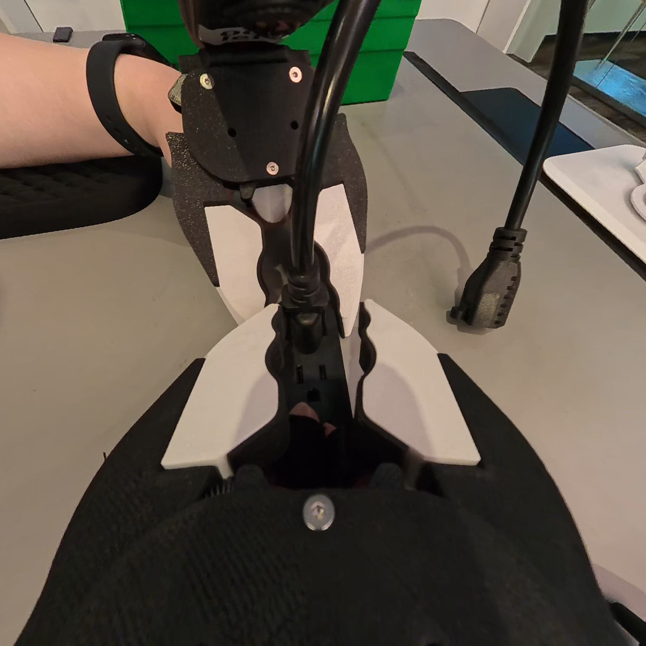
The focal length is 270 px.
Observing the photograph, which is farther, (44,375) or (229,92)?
(44,375)

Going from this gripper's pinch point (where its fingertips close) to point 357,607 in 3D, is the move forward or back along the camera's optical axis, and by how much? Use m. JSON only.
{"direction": "back", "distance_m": 0.106}

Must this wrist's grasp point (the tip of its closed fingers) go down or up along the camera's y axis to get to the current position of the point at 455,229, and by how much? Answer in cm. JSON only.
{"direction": "up", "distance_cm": 7.9}

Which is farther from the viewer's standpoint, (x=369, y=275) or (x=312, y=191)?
(x=369, y=275)

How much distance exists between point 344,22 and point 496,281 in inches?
6.10

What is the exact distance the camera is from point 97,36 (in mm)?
393

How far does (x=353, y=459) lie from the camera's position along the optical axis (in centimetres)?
13.0

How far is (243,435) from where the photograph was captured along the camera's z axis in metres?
0.068

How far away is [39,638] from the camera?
0.131ft

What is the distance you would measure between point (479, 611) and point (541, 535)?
0.84 inches

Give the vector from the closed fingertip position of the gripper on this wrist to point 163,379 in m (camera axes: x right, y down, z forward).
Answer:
(-0.098, 0.041, 0.022)

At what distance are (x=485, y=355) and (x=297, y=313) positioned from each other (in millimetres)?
140

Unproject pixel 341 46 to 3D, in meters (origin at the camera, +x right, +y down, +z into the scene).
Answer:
(0.004, -0.067, 0.066)

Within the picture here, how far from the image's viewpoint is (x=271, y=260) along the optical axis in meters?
0.218

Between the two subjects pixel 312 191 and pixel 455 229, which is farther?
pixel 455 229

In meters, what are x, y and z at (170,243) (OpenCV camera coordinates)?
(-0.123, -0.065, 0.220)

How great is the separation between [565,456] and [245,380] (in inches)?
7.63

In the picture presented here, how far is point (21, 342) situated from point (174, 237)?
119 millimetres

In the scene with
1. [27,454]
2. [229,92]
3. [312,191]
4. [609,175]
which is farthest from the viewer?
[609,175]

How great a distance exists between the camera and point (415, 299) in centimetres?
20.8

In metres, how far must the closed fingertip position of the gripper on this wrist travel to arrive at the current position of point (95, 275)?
0.178

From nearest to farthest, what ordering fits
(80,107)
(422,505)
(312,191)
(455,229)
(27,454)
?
(422,505) < (312,191) < (27,454) < (80,107) < (455,229)

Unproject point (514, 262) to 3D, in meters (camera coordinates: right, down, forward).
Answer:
(0.118, -0.037, 0.167)

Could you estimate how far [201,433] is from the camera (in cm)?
6.9

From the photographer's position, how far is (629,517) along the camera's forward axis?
14.7cm

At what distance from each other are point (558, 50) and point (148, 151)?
246mm

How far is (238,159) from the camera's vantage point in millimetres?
130
